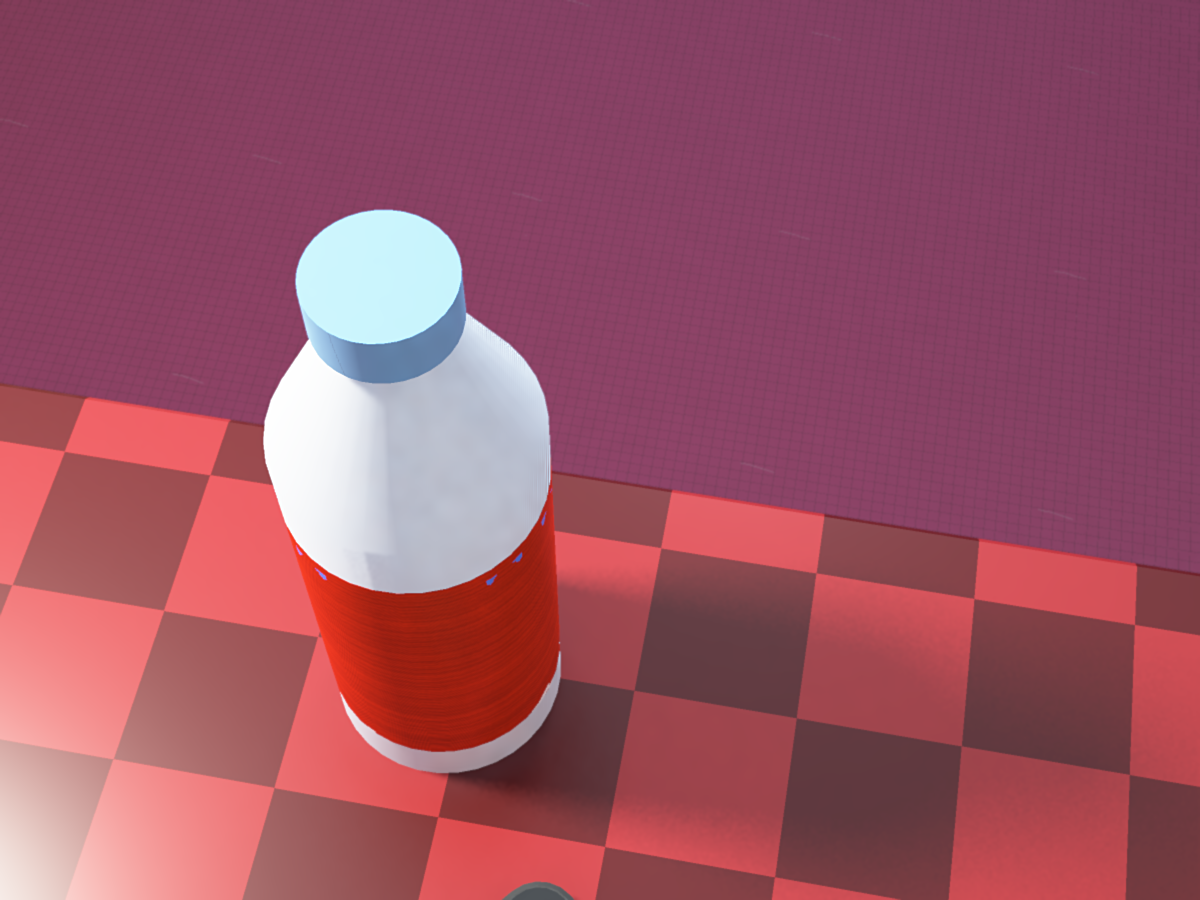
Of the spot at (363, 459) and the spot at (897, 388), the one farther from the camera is the spot at (897, 388).
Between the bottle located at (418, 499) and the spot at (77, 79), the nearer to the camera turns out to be the bottle located at (418, 499).
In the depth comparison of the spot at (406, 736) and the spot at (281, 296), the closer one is the spot at (406, 736).
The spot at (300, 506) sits 35.8 cm from the camera.
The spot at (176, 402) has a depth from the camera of 157.6 cm.
